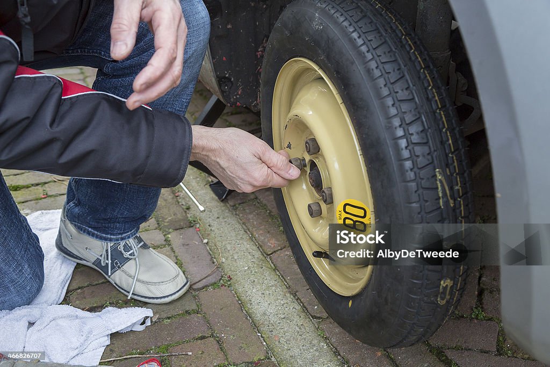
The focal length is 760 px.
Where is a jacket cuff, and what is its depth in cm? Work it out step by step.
Location: (168, 151)
Edge pixels: (160, 186), (176, 114)
Size in pixels = √((176 − 160)² + (186 − 114)²) = 74 px
Physical size ≈ 11.2 cm
Distance from the camera = focal length × physical size / size in pixels = 760 × 11.2 / 74 = 115.0 cm
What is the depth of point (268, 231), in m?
1.578
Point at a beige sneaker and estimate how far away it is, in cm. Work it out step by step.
Location: (124, 264)
Edge pixels: (58, 234), (185, 290)
Size in pixels = √((185 − 58)² + (290 − 234)²) = 139 px
Physical size ≈ 26.3 cm
Distance from the camera = focal length × physical size / size in pixels = 760 × 26.3 / 139 = 143.8 cm
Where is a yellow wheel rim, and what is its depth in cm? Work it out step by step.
Location: (331, 162)
Edge pixels: (300, 58), (345, 295)
Size in pixels = √((345 − 300)² + (295 − 58)²) = 241 px
Physical size ≈ 39.5 cm
Distance from the camera = focal length × physical size / size in pixels = 760 × 39.5 / 241 = 124.6 cm
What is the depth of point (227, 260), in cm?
150.2
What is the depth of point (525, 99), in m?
0.897
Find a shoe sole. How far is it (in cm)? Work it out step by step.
Location: (116, 285)
Edge pixels: (55, 247), (176, 299)
Size in pixels = √((176 − 55)² + (299 − 247)²) = 132 px
Physical size ≈ 24.5 cm
Distance from the camera = focal length × physical size / size in pixels = 760 × 24.5 / 132 = 141.1 cm
